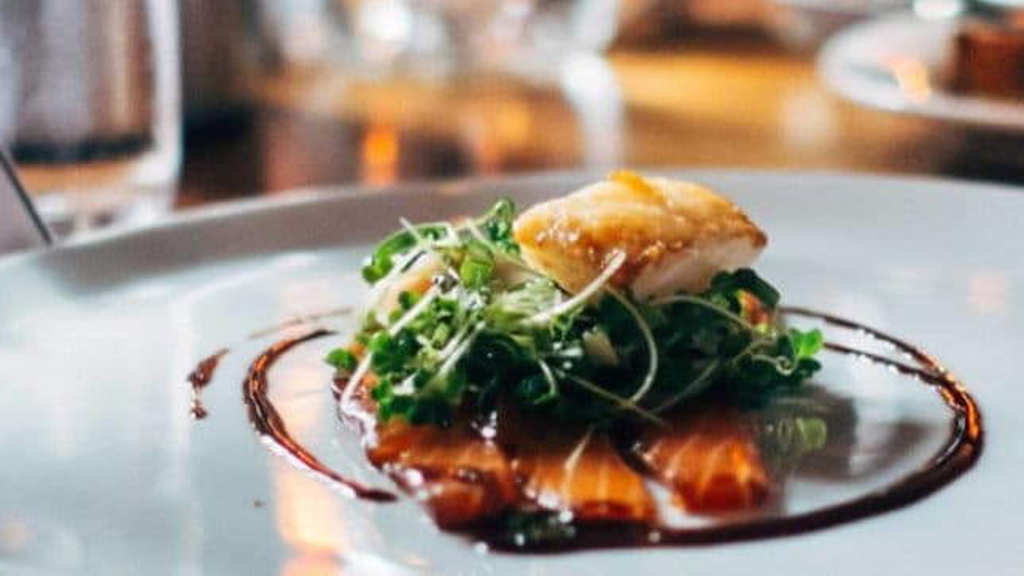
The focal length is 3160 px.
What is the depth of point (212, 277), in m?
0.66
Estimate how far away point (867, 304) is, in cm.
64.4
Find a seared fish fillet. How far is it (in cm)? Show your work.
Pixel: (640, 231)
Edges: (512, 231), (764, 237)
Size in the image = √((764 − 512)² + (237 − 231)²) = 252 px
True size ≈ 4.7 cm
Depth = focal length × true size / size in the image = 3160 × 4.7 / 252 = 58.9 cm
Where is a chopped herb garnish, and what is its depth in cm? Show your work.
Pixel: (554, 334)
Edges: (363, 320), (816, 358)
Size in the image = √((816 − 363)² + (358 − 320)²) = 455 px
True size ≈ 8.3 cm
Depth = focal length × true size / size in the image = 3160 × 8.3 / 455 = 57.6 cm
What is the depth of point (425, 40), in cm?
103.7
